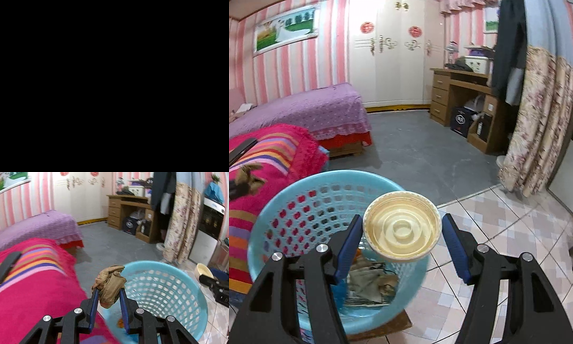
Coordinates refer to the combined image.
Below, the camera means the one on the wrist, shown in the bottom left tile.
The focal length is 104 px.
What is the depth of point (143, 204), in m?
1.323
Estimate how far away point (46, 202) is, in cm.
195.3
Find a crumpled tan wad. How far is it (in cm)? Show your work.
Position in the image: (111, 283)
Edges: (99, 302), (118, 265)
Span in the image = √((118 − 99)² + (302 − 265)²) = 42 px
Real span ≈ 5.2 cm
Depth = focal length × real span / span in the image = 104 × 5.2 / 42 = 12.9 cm
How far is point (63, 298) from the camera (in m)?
0.182
